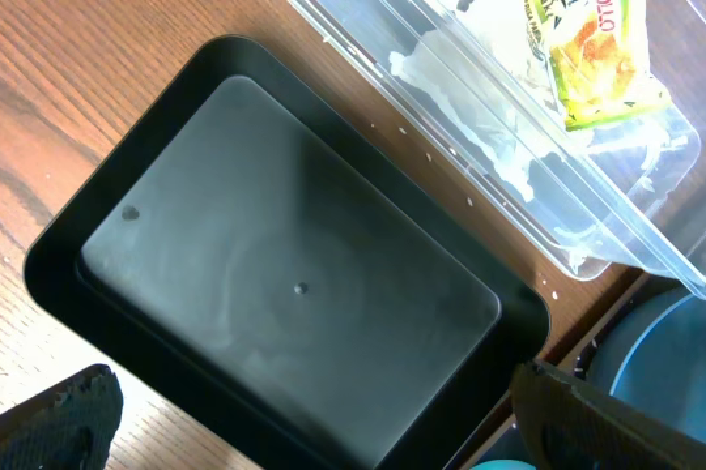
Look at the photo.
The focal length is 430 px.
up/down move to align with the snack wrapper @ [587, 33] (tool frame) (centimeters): up 7.1
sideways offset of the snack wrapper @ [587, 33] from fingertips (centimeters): right 15.7
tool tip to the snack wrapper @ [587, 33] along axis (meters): 0.196
